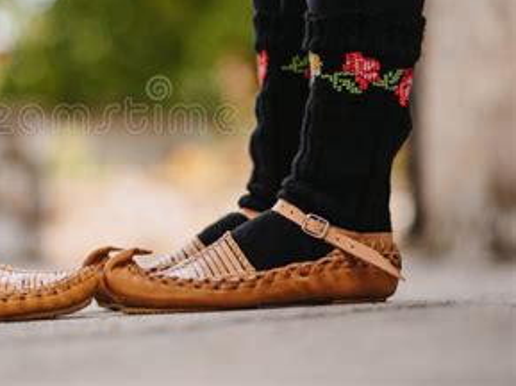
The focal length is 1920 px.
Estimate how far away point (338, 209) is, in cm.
173.9
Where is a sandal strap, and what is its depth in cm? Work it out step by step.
Pixel: (334, 236)
Edge pixels: (275, 202), (402, 277)
Size in the image = sqrt((402 - 275)^2 + (277 - 202)^2) = 147 px
Actual size ≈ 13.3 cm
Distance = focal length * actual size / size in the image = 1920 * 13.3 / 147 = 173.7 cm
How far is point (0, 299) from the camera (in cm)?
171.9
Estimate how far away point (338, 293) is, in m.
1.735
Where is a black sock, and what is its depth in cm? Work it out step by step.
Pixel: (338, 158)
Edge pixels: (281, 265), (393, 61)
Size in the image = sqrt((393 - 281)^2 + (265 - 61)^2) = 233 px
Actual size ≈ 21.1 cm
Distance = focal length * actual size / size in the image = 1920 * 21.1 / 233 = 173.9 cm
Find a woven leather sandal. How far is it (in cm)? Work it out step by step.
Pixel: (261, 286)
Edge pixels: (100, 286), (400, 261)
Size in the image = sqrt((400 - 100)^2 + (286 - 261)^2) = 301 px
Actual size ≈ 27.2 cm
Distance = focal length * actual size / size in the image = 1920 * 27.2 / 301 = 173.5 cm
